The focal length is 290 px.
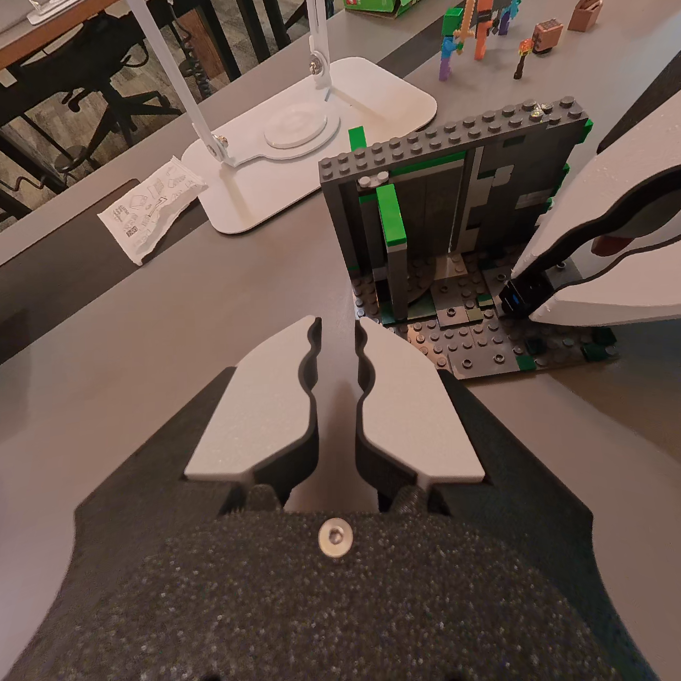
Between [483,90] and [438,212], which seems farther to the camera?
[483,90]

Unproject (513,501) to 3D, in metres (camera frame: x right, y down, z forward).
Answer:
(0.036, 0.033, 0.059)

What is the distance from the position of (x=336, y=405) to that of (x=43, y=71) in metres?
1.627

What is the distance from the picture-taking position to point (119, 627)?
39mm

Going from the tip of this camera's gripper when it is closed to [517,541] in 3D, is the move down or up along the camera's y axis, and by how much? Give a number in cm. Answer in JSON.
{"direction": "down", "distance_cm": 4.6}

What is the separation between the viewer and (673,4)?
0.802ft

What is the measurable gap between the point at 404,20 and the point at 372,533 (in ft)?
1.641

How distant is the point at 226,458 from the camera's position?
66 mm

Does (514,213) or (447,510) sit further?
(514,213)

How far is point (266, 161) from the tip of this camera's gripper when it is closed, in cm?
21.3

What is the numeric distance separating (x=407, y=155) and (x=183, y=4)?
1537 mm

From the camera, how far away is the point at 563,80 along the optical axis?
235mm

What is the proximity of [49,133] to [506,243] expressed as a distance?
3480 mm

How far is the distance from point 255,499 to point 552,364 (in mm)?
155

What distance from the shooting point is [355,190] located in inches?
5.39

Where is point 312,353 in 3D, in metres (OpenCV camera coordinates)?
(-0.010, 0.004, 0.101)

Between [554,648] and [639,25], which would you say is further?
[639,25]

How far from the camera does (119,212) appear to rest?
284 mm

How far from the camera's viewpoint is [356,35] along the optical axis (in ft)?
1.119

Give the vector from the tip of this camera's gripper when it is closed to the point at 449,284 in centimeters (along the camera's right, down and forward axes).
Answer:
(6.8, -2.5, 3.1)

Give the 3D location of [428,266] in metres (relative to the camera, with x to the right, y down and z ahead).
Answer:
(0.055, -0.046, 0.179)

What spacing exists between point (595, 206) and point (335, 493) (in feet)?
0.558

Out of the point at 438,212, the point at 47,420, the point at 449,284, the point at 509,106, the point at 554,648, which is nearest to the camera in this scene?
the point at 554,648

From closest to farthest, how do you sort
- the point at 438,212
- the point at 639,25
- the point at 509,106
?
the point at 509,106, the point at 438,212, the point at 639,25

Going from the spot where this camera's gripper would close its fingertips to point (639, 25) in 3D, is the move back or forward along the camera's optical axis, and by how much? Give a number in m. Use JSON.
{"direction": "forward", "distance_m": 0.100}

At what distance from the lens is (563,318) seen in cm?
12.4

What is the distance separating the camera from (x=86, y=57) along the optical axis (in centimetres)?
102.8
